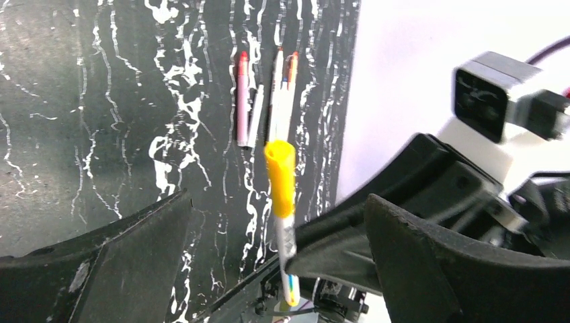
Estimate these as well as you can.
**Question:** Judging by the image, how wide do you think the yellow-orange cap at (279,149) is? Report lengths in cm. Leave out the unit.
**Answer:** 1.2

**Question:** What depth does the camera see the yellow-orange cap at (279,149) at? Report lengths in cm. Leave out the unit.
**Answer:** 12.6

